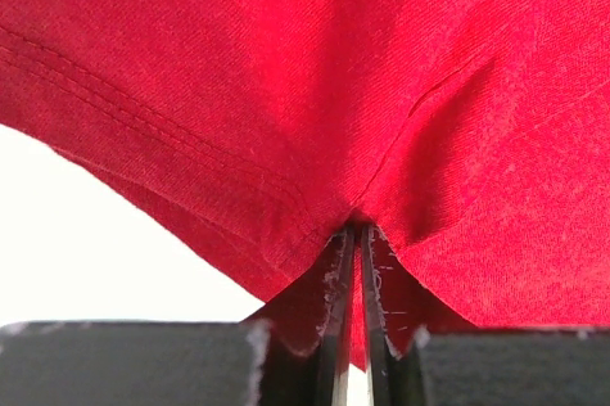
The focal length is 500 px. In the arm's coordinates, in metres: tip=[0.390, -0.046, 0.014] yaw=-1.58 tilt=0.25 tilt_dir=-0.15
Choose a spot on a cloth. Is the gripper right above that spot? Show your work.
Cloth: at (370, 59)
Going straight down, the gripper lands at: (354, 232)
Error right in the picture ≈ 0.003 m
Error up in the picture ≈ 0.060 m
Picture right, in the arm's axes = (cos(yaw), sin(yaw)) = (cos(-1.58), sin(-1.58)) = (-0.009, -1.000)
Picture up, in the arm's axes = (-sin(yaw), cos(yaw)) = (1.000, -0.009)
Move = error right · picture right + error up · picture up = 0.003 · (-0.009, -1.000) + 0.060 · (1.000, -0.009) = (0.060, -0.004) m
Goal = tip + move = (0.390, -0.046) + (0.060, -0.004) = (0.450, -0.050) m
Length of the move = √(0.060² + (-0.004)²) = 0.060 m
Lined up (within 0.02 m)? 0.060 ≥ 0.02, so no
